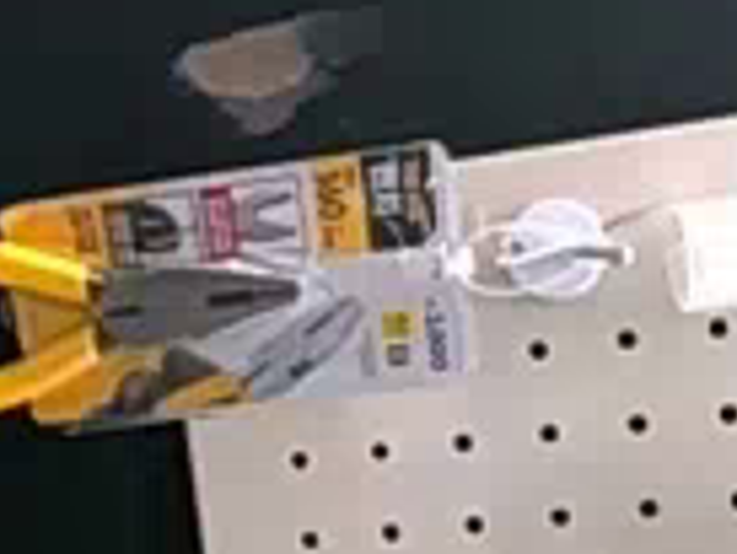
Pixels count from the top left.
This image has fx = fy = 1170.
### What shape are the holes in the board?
Small and round

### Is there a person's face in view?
No, there is no face in view.

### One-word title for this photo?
Pliers

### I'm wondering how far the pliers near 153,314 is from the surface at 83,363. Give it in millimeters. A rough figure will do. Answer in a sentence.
The segment joining the surface at 83,363 and the pliers near 153,314 has a length of 26 mm.

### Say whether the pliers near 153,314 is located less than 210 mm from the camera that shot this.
No.

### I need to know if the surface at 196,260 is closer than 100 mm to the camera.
No.

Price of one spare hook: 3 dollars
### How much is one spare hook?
One spare hook costs 3 dollars.

